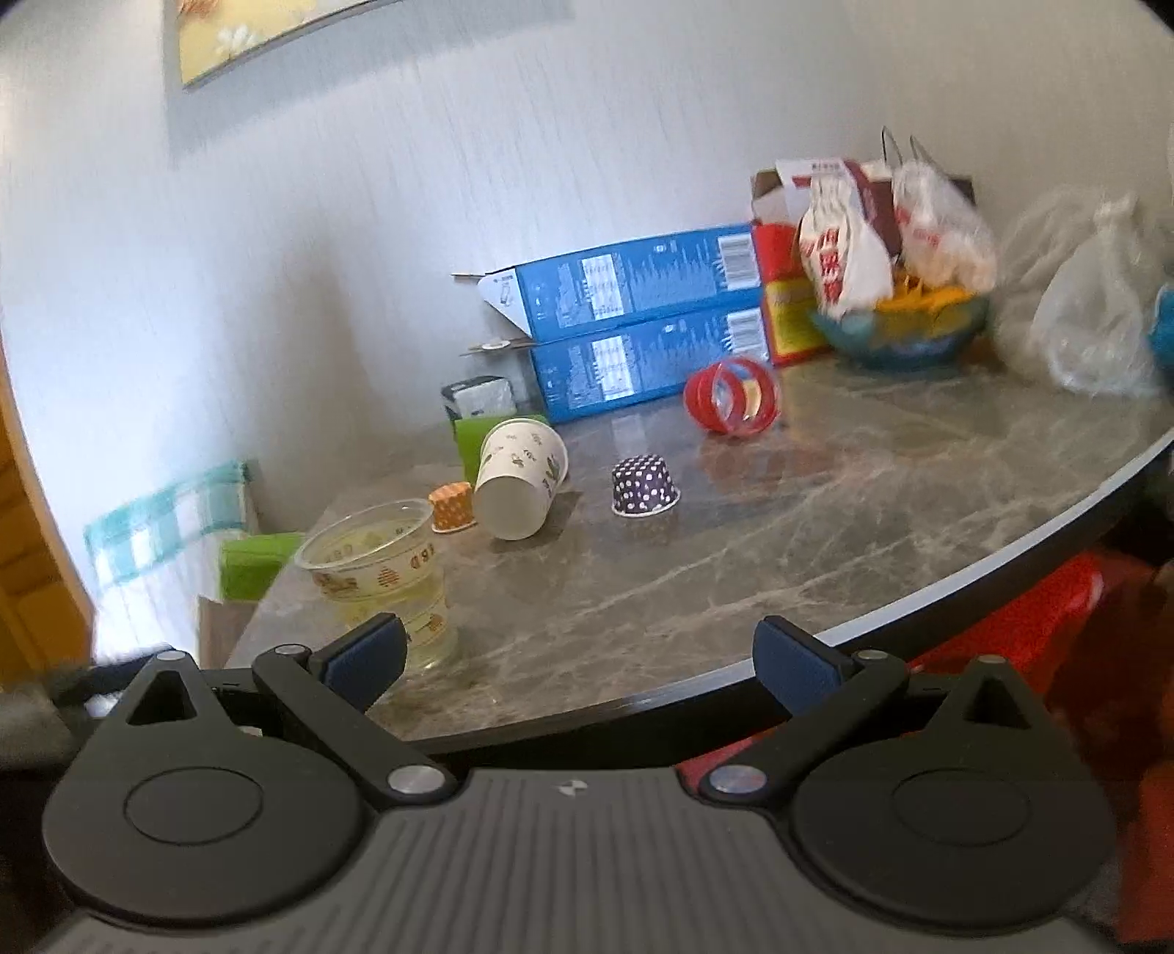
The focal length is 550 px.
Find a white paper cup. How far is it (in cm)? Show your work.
Pixel: (523, 455)
Edge pixels: (479, 472), (558, 486)
Span in the image = sqrt((558 - 479)^2 + (486 - 472)^2) = 80 px
True span: about 5.8 cm
Distance from the camera = focal length * true span / span in the image = 550 * 5.8 / 80 = 39.9 cm
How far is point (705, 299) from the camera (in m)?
0.669
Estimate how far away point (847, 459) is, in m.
0.378
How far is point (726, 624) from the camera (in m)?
0.244
